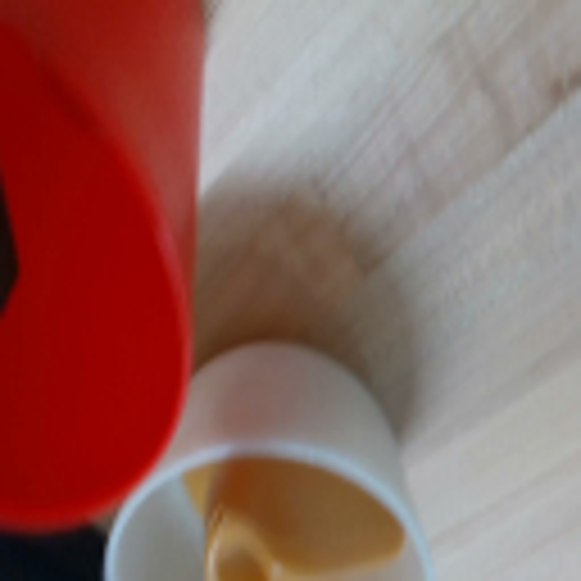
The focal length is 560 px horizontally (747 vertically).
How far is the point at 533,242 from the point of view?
18.0 cm

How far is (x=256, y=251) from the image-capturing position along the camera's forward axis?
0.189 metres

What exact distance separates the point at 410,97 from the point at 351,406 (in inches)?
2.78

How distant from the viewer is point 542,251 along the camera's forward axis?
0.181 m

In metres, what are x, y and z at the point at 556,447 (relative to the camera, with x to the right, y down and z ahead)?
(0.105, 0.047, 0.224)

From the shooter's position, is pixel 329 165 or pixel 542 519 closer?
pixel 329 165

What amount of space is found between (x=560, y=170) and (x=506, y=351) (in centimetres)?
5.6

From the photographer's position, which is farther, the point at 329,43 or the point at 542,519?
the point at 542,519

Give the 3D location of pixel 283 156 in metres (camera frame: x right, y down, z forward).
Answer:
(-0.002, -0.031, 0.173)

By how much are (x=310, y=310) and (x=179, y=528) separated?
82 mm

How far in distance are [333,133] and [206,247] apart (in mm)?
52

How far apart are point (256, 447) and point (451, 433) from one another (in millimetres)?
108

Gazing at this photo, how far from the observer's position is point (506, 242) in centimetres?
18.0

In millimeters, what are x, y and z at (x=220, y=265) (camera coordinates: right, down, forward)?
(-24, -6, 192)

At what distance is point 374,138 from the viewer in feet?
0.552

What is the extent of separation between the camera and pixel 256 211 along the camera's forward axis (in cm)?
18.1

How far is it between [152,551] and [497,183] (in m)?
0.151

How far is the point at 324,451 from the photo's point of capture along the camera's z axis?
149 mm

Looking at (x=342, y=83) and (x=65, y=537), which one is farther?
(x=65, y=537)

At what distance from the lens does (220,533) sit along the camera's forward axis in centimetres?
14.1

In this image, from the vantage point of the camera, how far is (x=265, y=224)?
184 millimetres
